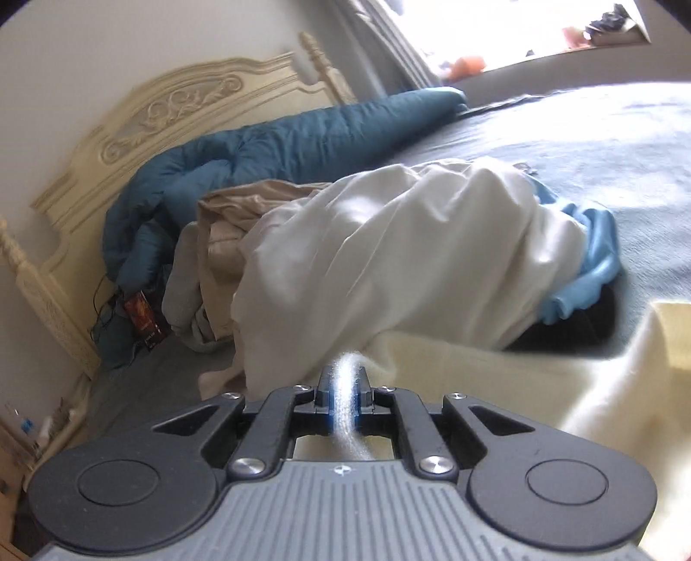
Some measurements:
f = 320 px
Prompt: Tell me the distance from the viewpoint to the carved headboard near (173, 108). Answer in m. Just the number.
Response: 1.049

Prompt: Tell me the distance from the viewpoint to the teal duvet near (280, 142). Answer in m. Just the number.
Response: 0.853

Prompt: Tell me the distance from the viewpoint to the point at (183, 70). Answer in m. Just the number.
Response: 1.023

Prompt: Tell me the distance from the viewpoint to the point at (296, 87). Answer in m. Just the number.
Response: 1.381

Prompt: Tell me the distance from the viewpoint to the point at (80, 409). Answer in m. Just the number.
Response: 0.710

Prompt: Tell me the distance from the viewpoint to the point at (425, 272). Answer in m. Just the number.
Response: 0.185

